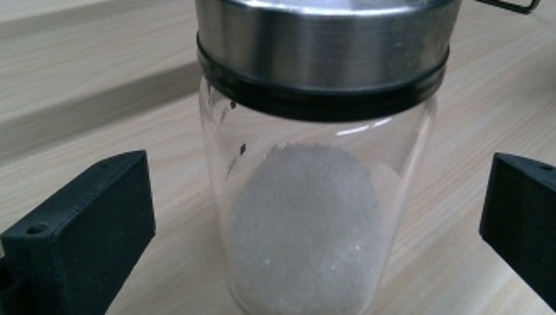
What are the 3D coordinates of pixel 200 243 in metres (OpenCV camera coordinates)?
(-0.032, 0.036, 0.155)

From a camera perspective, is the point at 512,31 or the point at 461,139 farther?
the point at 512,31

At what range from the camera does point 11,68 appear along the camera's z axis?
0.255 m

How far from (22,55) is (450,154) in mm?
301

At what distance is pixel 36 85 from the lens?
9.51 inches

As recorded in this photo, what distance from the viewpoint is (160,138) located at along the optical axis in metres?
0.208

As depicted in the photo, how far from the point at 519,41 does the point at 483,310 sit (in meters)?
0.280

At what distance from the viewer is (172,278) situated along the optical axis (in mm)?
142

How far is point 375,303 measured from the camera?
0.444 ft

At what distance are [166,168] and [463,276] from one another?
0.470ft

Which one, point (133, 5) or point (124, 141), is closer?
point (124, 141)

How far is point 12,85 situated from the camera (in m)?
0.239

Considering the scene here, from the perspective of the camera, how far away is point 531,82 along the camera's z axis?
26.3cm

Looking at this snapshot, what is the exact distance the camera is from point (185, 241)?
156mm

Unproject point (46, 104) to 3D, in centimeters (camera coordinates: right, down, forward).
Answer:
(-14.3, -3.3, 22.6)

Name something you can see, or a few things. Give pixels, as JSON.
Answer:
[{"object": "glass shaker jar", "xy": [322, 149]}]

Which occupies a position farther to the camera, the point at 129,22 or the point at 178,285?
the point at 129,22

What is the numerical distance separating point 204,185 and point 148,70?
4.96 inches
